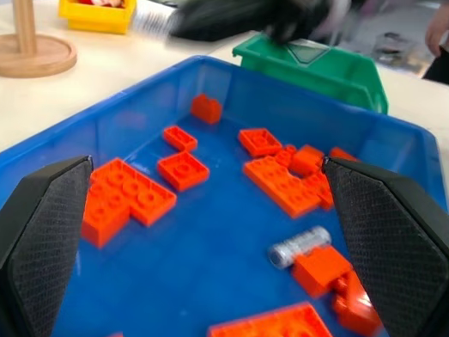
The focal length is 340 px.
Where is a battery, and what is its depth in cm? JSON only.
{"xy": [282, 254], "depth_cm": 21.4}
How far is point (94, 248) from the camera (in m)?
0.21
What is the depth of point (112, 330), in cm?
17.6
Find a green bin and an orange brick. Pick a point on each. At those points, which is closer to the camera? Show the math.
Green bin: pixel (325, 64), depth ~ 43.0 cm
Orange brick: pixel (316, 269), depth ~ 20.7 cm
Compare the depths: 20.7 < 43.0
Closer: orange brick
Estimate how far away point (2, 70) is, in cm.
39.2
